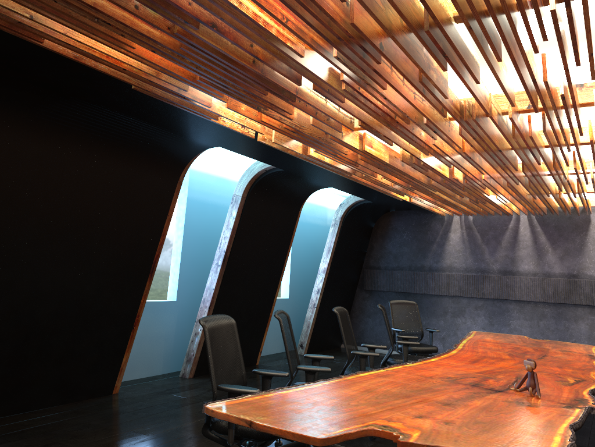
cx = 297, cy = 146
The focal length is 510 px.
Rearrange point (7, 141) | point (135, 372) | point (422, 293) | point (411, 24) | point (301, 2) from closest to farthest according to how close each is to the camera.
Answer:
1. point (301, 2)
2. point (411, 24)
3. point (7, 141)
4. point (135, 372)
5. point (422, 293)

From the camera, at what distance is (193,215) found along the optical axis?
8.45 meters

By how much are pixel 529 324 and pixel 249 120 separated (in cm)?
769

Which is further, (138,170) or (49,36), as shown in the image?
(138,170)

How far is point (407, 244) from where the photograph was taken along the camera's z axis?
11243 millimetres

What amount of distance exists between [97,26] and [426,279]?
9.44 meters

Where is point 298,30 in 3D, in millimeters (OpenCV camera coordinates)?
(5, -673, 2953)

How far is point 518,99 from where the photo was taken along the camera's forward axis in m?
4.58

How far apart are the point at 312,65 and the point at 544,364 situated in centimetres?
401

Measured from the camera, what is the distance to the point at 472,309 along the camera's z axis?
10251 millimetres

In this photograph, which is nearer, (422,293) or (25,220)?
(25,220)

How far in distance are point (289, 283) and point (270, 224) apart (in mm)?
2898

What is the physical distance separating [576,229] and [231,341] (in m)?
8.05

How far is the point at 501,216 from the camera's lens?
10.4 m

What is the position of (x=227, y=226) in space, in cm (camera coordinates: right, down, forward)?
(-106, 120, 769)

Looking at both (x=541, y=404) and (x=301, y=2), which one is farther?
(x=541, y=404)

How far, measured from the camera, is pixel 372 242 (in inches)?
460

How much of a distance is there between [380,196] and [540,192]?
9.25ft

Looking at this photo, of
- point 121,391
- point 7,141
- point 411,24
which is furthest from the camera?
point 121,391

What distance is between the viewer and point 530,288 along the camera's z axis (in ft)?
32.1

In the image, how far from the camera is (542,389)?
12.7 feet

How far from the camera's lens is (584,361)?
552 cm

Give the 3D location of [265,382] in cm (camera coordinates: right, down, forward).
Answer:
(-25, 185, 402)
